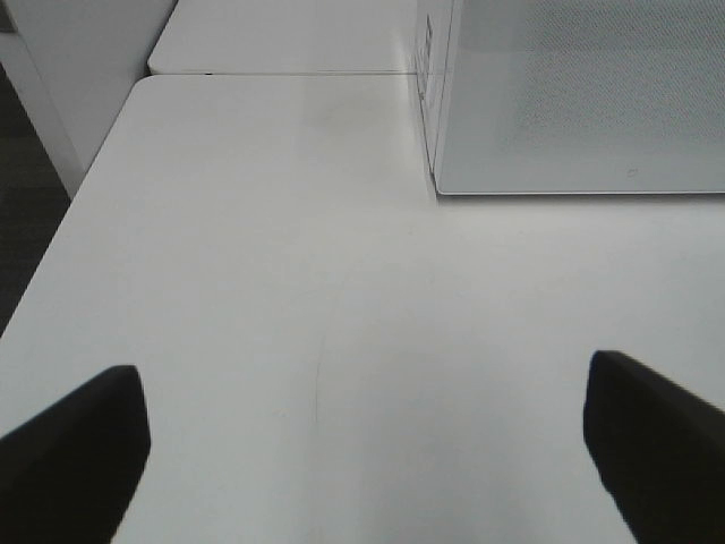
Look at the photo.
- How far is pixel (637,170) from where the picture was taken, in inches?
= 19.7
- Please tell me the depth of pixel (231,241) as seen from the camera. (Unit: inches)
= 19.6
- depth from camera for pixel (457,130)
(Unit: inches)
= 18.5
